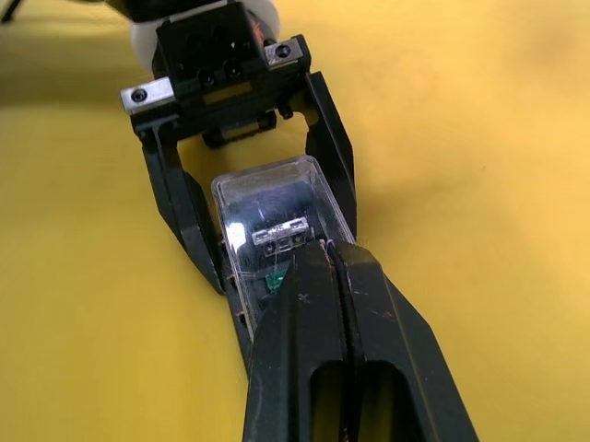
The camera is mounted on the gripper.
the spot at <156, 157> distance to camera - 14.4cm
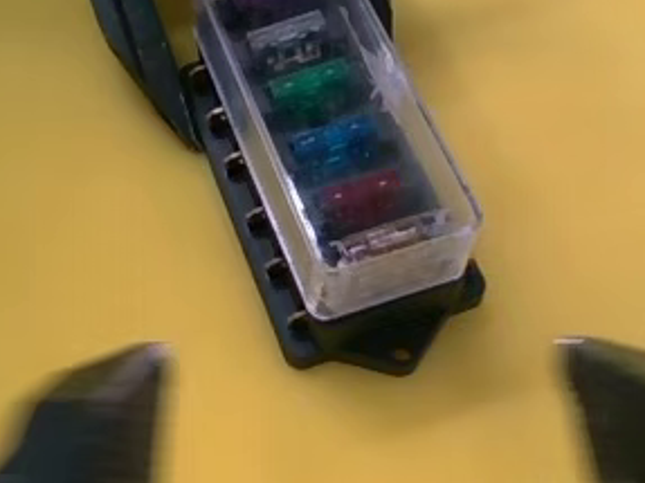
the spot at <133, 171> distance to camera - 22.9cm
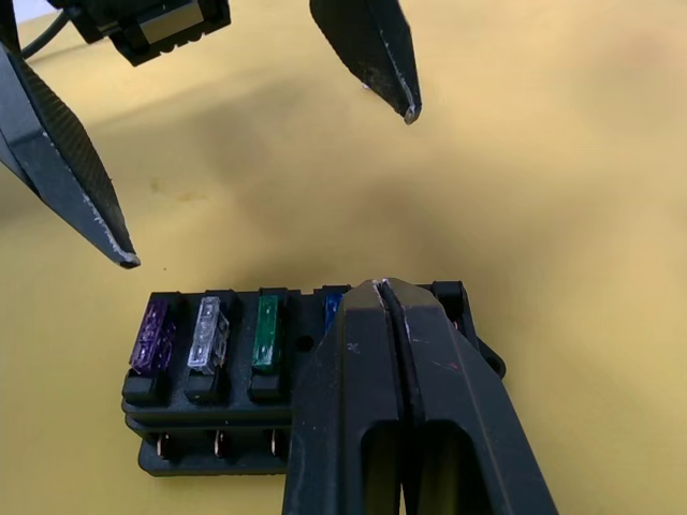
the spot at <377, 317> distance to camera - 7.4cm
